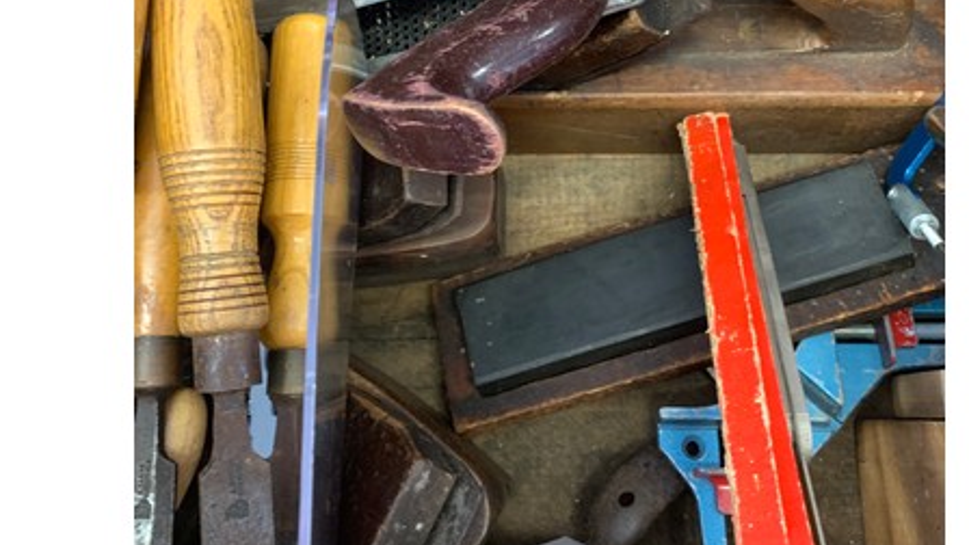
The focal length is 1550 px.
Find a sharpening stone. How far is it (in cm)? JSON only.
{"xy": [667, 277], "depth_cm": 69.0}
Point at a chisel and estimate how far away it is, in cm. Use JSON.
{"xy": [288, 267], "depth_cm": 54.7}
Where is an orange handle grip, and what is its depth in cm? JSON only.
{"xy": [208, 113], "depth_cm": 51.6}
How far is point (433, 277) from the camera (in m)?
0.74
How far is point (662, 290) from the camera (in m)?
0.69
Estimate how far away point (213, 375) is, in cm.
51.2
